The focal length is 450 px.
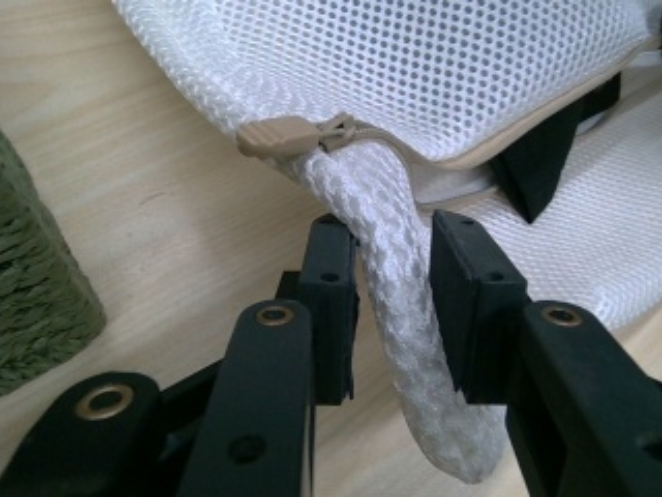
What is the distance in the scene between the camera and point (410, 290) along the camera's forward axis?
0.316 feet

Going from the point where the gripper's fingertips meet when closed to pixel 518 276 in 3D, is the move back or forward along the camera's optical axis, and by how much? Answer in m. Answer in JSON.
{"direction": "back", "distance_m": 0.033}

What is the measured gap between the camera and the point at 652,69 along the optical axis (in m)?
0.238

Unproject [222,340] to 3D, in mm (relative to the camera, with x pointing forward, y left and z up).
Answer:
(144, 34, -29)

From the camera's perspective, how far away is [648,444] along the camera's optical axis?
0.152 ft

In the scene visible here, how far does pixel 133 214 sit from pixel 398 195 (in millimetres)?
96

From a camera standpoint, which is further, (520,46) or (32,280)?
(520,46)

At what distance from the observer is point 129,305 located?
0.142 m

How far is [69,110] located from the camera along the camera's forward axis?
165mm

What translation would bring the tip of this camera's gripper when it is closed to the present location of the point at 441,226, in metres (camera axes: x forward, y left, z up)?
(-0.015, -0.006, 0.011)

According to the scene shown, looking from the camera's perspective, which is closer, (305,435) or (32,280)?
(305,435)

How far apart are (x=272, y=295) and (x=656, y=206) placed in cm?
18.1

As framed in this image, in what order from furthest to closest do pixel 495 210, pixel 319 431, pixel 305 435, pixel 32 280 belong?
pixel 495 210 → pixel 319 431 → pixel 32 280 → pixel 305 435

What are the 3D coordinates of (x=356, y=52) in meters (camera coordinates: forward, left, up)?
(0.151, -0.009, 0.066)

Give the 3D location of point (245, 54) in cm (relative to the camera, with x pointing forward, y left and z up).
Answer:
(14.9, 2.8, 6.4)

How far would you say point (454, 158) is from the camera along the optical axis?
0.482ft

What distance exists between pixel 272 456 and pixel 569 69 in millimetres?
159

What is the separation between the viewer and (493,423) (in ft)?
0.332

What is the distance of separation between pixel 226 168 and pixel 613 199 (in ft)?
0.555

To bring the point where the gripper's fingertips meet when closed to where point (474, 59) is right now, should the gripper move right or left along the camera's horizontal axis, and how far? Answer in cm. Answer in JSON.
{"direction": "right", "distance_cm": 3.0}

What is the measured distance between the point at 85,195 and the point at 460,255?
0.128m

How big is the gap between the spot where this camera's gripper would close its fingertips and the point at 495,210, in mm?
85

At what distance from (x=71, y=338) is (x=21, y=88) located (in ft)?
0.320

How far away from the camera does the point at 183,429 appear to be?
0.068 metres

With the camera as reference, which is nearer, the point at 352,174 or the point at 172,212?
the point at 352,174

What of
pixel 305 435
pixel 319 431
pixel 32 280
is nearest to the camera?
pixel 305 435

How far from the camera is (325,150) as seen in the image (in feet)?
0.349
